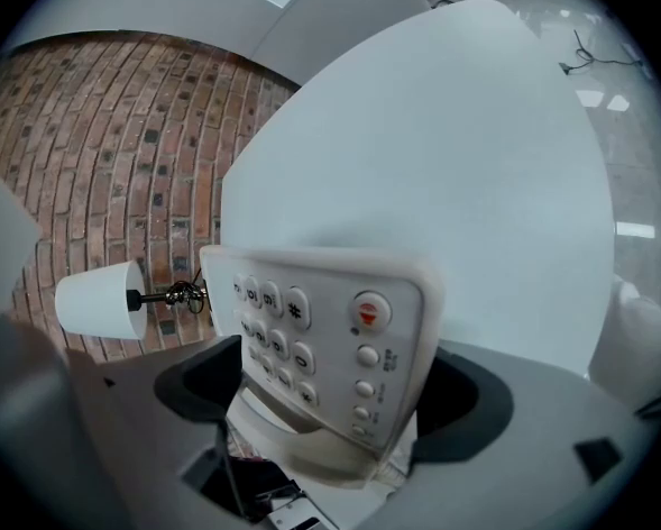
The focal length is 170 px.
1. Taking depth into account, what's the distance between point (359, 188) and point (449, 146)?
2.6 in.
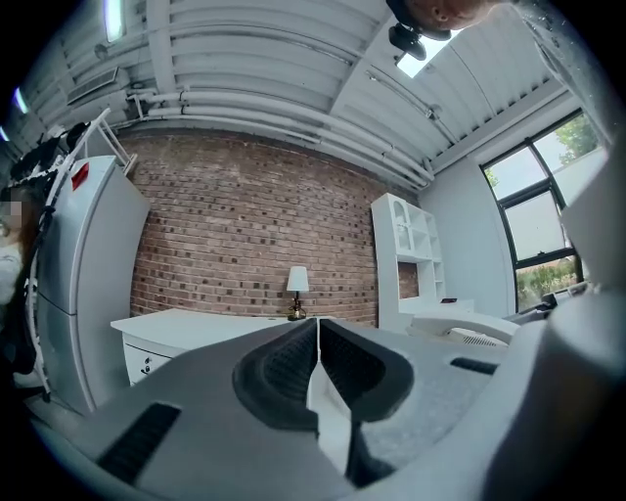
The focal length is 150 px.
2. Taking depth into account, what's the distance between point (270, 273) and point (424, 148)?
104.0 in.
